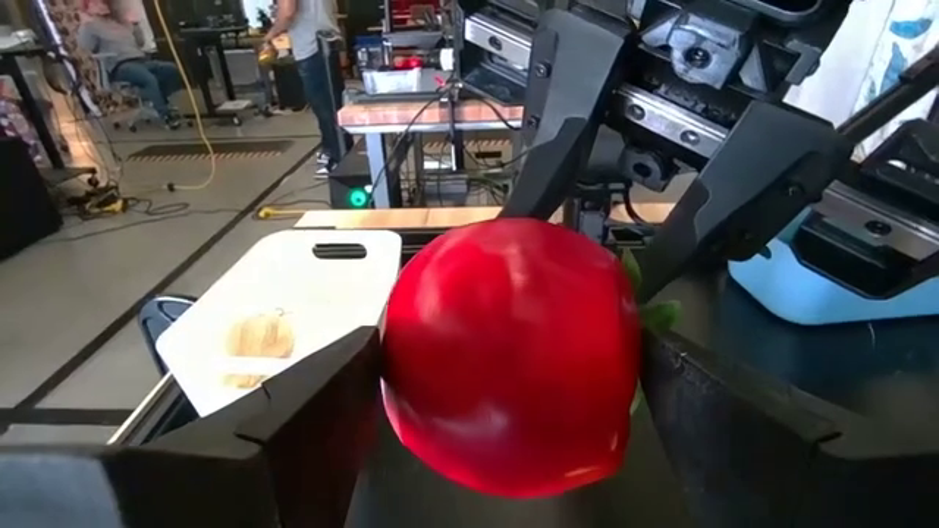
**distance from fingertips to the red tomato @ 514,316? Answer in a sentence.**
Distance from the claw tips to the red tomato @ 514,316 is estimated at 1.9 centimetres.

